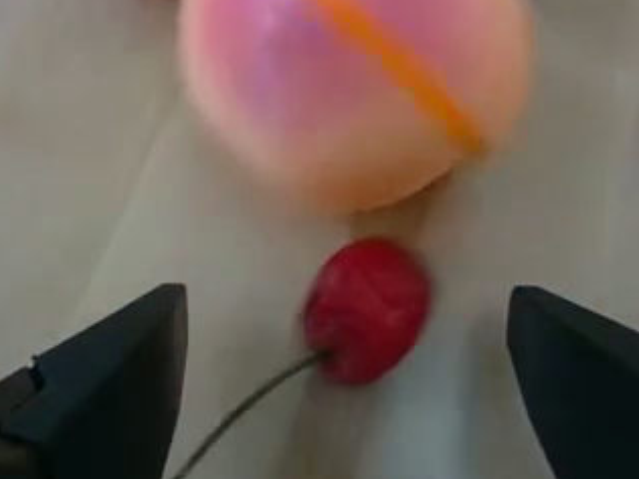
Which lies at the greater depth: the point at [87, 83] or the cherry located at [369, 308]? point at [87, 83]
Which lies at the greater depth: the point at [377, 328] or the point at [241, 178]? point at [241, 178]
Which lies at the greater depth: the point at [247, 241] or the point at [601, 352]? point at [247, 241]
